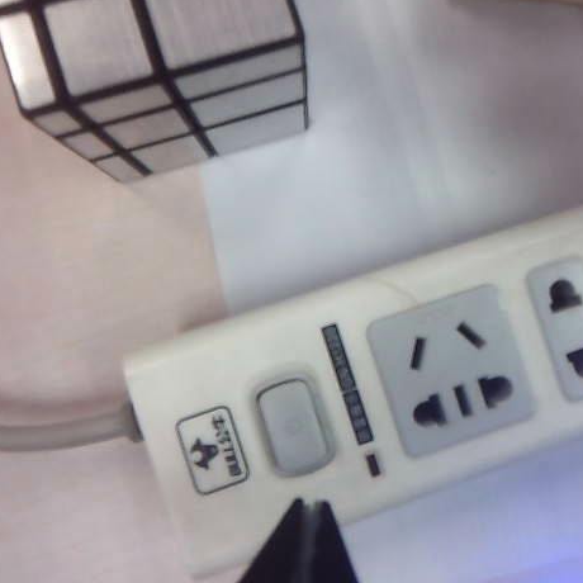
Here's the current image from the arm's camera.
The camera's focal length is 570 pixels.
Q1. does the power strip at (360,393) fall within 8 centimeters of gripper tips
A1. yep

